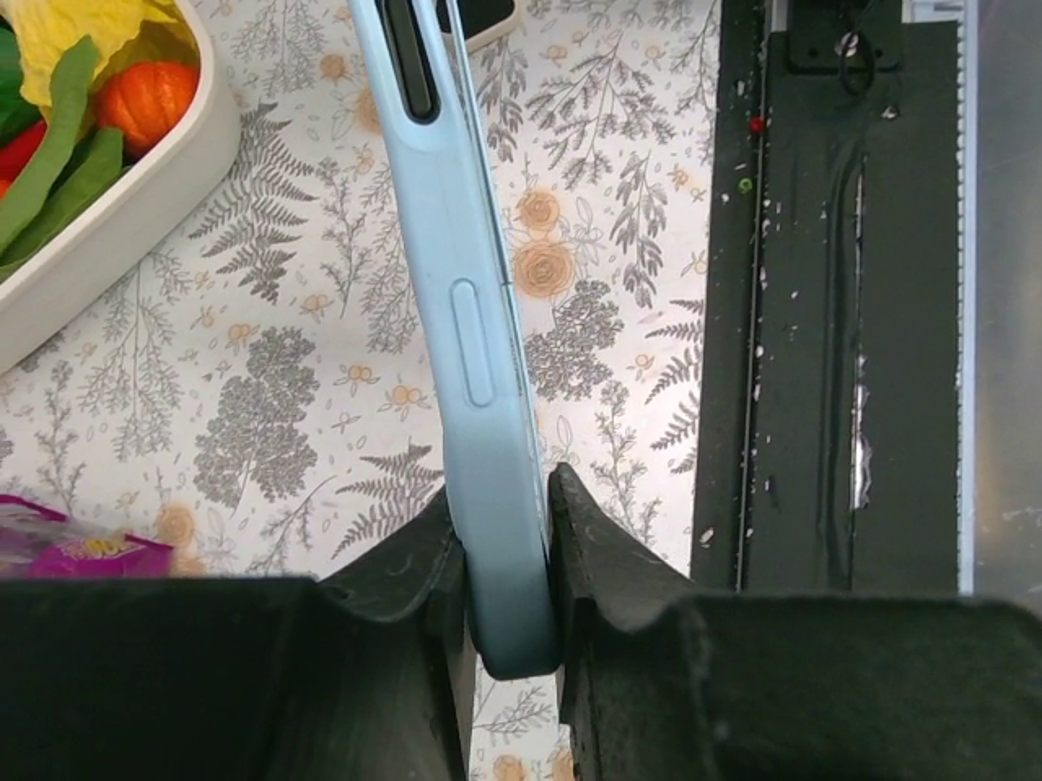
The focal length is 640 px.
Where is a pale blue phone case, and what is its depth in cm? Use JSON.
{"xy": [440, 166], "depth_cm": 8.8}
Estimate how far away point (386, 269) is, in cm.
44.3
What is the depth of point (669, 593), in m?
0.076
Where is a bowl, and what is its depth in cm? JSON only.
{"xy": [142, 207], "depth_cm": 41.4}
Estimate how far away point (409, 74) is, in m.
0.086
